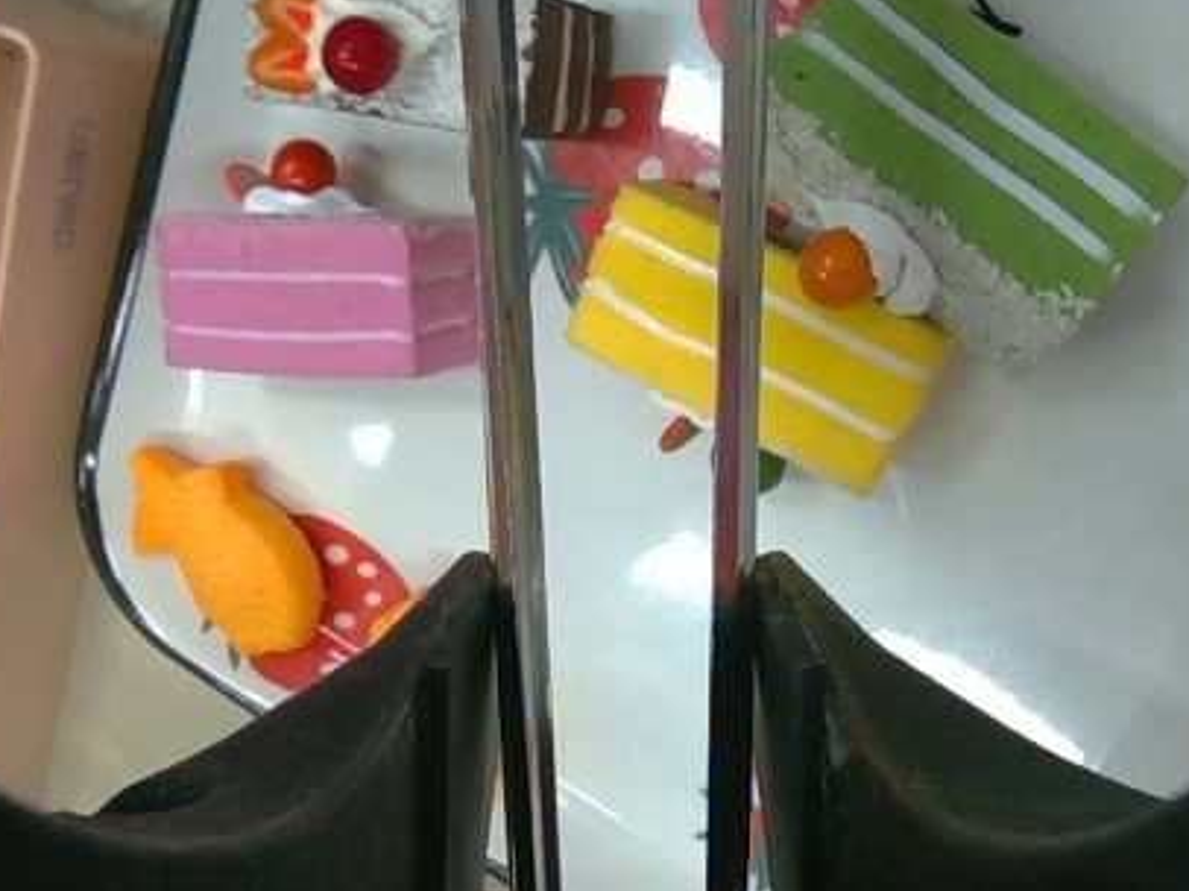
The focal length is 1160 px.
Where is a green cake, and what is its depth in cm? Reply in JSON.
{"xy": [912, 112], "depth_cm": 18.0}
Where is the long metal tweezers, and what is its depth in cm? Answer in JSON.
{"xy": [528, 745], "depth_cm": 12.9}
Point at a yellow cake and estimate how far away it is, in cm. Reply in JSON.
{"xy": [853, 370], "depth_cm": 19.9}
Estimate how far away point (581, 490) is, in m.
0.257
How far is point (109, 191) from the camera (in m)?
0.269
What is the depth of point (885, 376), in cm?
19.8
